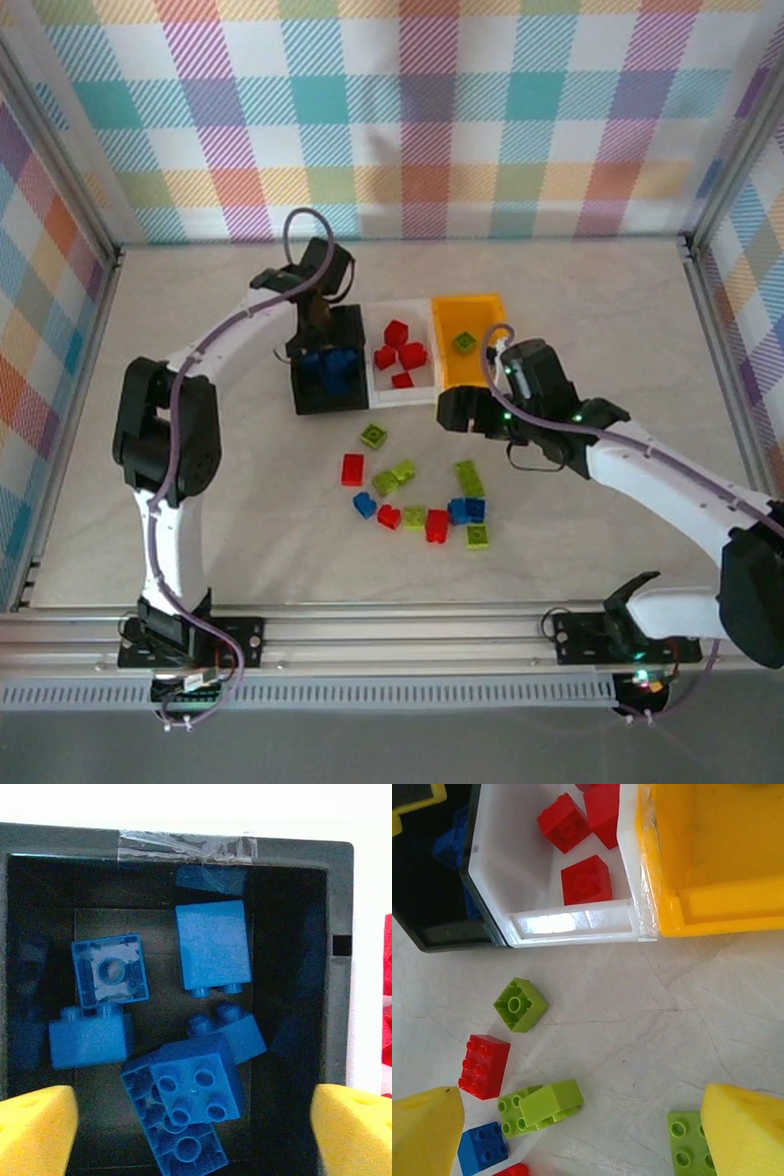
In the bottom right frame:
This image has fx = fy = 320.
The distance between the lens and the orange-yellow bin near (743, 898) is 16.2 cm.
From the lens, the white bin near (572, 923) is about 21.5 cm away.
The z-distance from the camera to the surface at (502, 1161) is 26.3 cm.
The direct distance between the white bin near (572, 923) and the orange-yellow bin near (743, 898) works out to 10.3 cm.
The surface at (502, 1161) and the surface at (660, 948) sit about 21.5 cm from each other.
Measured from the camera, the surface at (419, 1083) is 33.2 cm away.
